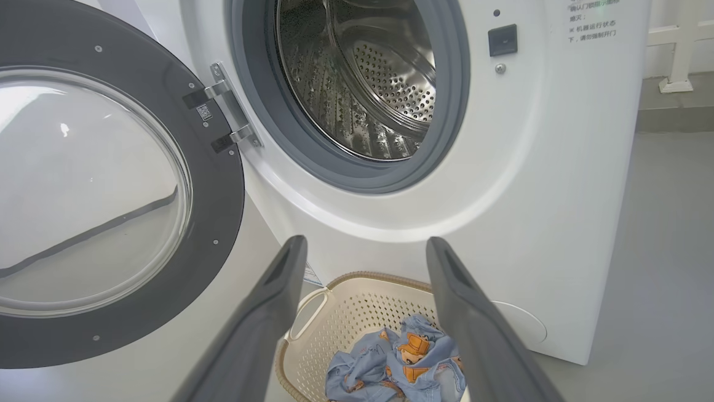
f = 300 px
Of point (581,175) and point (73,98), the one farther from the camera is point (73,98).
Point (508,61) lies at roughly twenty-seven centimetres from the camera.
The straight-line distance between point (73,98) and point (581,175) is fifty-eight centimetres.
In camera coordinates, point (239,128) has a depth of fifty-one centimetres.
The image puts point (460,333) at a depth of eight centimetres.
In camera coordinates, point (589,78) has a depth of twenty-three centimetres.
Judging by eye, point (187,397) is five centimetres from the camera.
